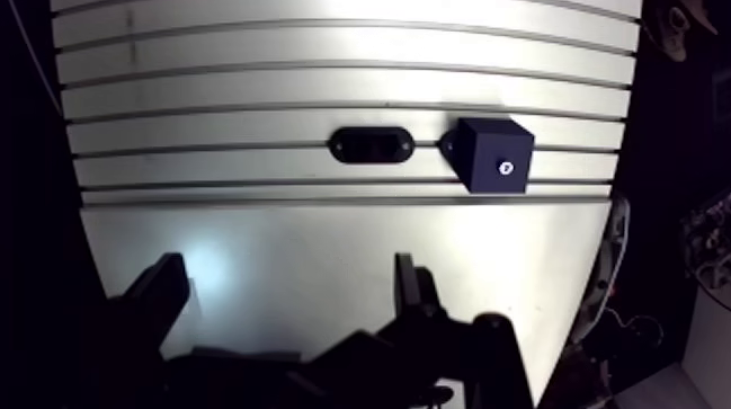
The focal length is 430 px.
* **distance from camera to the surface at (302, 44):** 47.5 cm
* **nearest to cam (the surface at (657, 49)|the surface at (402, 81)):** the surface at (402, 81)
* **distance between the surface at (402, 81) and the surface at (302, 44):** 12.7 cm
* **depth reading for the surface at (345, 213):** 56.5 cm
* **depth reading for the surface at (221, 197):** 54.9 cm
